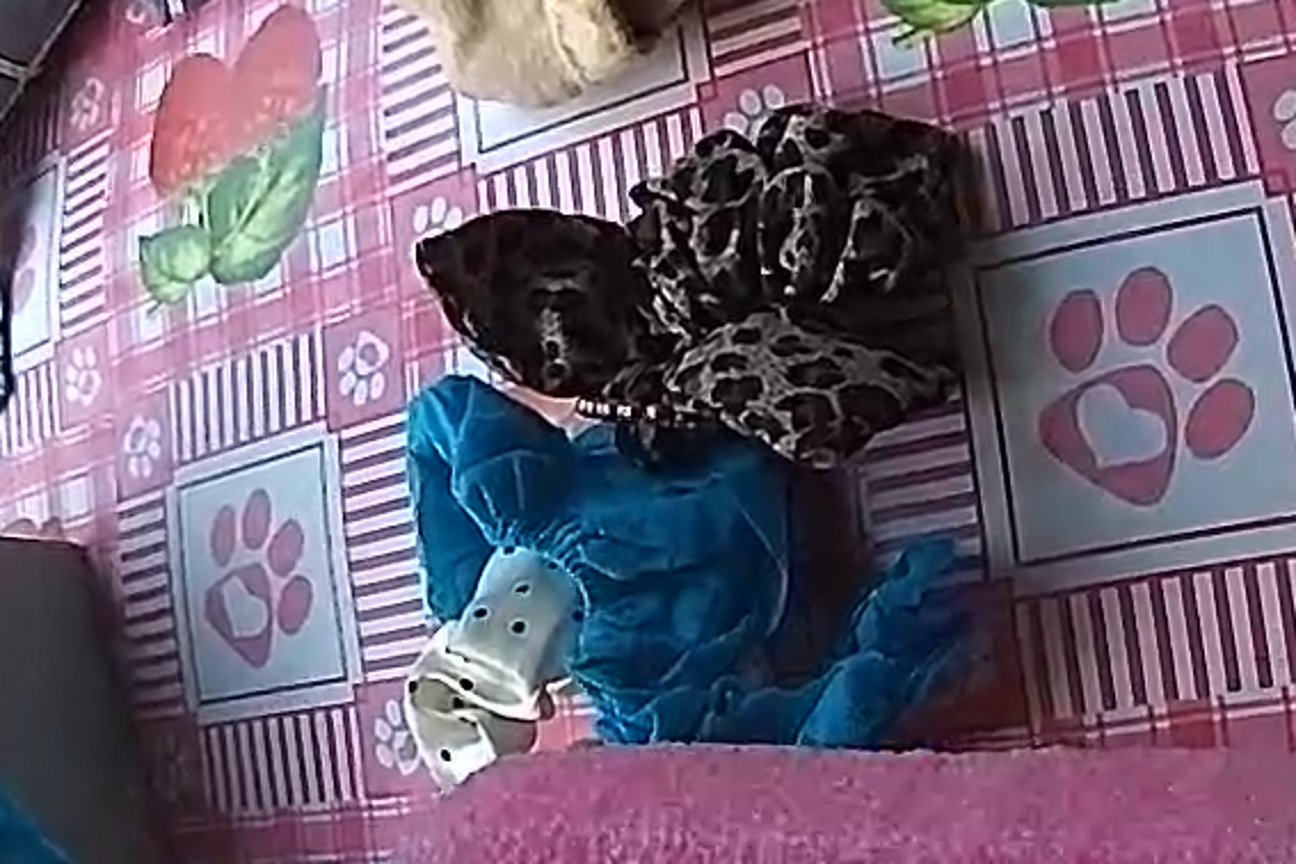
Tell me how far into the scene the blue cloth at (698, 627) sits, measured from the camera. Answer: About 26.9 centimeters.
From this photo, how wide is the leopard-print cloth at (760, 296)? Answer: About 9.7 centimeters.
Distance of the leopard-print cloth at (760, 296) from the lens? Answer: About 27.4 centimeters.
